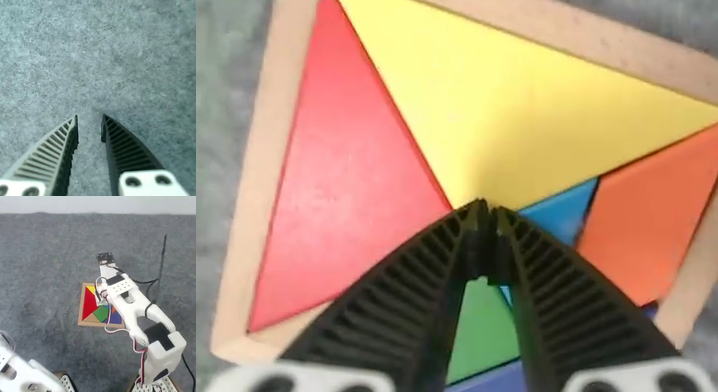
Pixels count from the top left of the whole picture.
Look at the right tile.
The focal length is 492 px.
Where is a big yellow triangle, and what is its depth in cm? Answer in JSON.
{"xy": [495, 107], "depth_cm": 11.6}
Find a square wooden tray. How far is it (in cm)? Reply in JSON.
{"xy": [550, 13], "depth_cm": 11.1}
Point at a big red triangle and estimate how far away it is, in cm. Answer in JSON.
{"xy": [347, 172], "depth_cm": 12.1}
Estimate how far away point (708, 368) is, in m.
0.139
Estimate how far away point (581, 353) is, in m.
0.083
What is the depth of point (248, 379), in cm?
7.1
